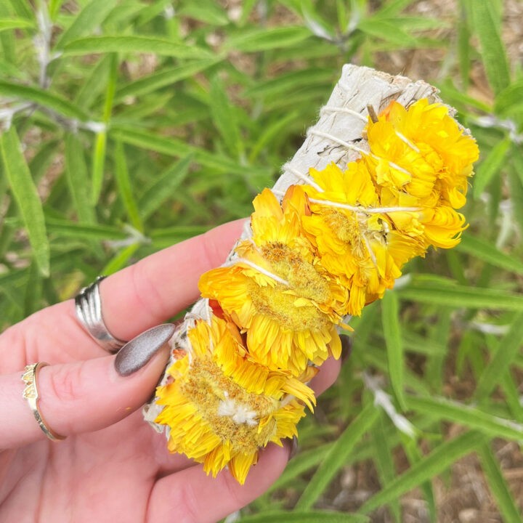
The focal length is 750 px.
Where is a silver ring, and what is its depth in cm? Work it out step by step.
Location: (95, 317)
Edge pixels: (83, 288), (110, 351)
Apparent span = sqrt((110 - 83)^2 + (351 - 288)^2) = 69 px
Real span ≈ 2.0 cm
Distance = focal length * real span / apparent span = 750 * 2.0 / 69 = 21.7 cm
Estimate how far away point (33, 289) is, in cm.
24.5
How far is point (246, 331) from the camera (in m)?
0.18
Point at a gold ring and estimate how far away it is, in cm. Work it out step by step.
Location: (35, 397)
Edge pixels: (27, 365), (51, 440)
Apparent span = sqrt((51 - 27)^2 + (440 - 365)^2) = 79 px
Real span ≈ 1.9 cm
Distance = focal length * real span / apparent span = 750 * 1.9 / 79 = 18.0 cm
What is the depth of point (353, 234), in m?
0.17
